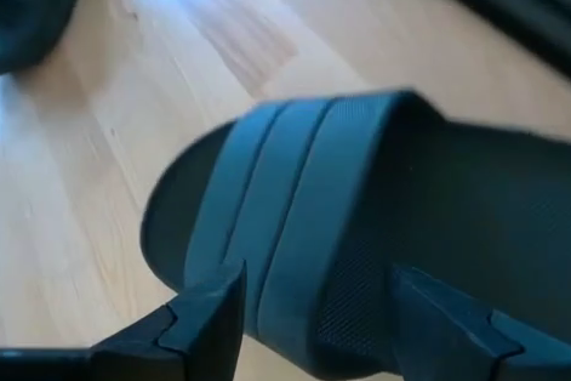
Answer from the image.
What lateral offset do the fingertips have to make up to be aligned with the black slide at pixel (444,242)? 1.7 inches to the right
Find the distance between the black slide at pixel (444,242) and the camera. roughly 5.0 inches
